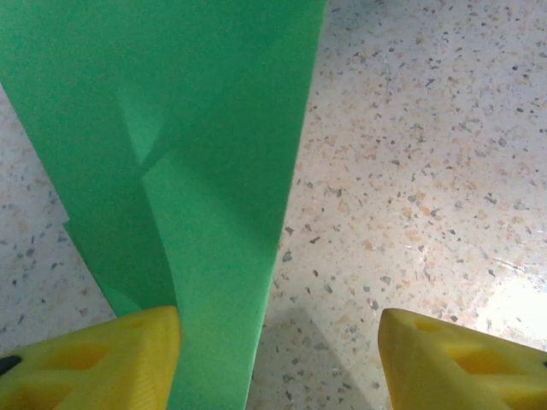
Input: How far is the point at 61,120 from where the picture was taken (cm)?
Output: It's roughly 14.1 cm from the lens.
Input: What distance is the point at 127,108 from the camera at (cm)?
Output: The camera is 14.1 cm from the point at 127,108.
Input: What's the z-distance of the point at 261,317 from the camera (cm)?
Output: The depth is 11.5 cm.
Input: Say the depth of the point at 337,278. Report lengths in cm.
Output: Around 12.0 cm.
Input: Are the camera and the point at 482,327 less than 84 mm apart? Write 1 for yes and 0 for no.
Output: 0
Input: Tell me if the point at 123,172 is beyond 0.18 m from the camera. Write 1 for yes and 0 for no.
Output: 0
